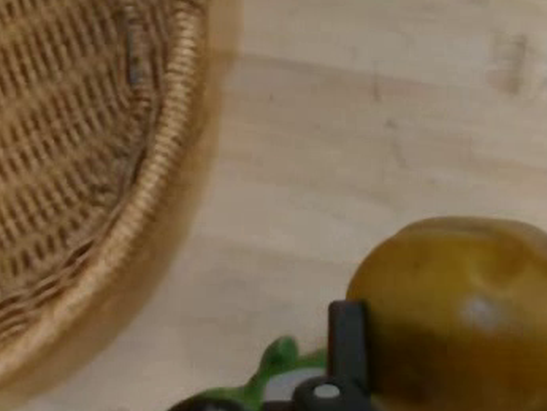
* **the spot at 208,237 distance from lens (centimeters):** 36.0
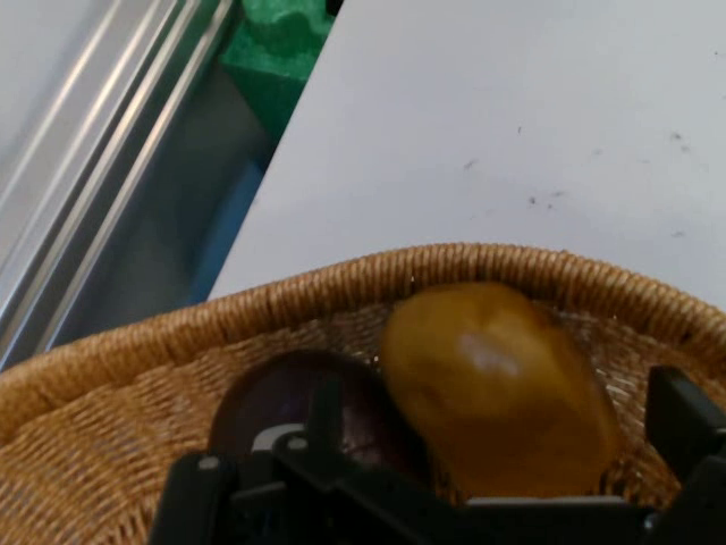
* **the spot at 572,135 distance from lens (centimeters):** 34.0
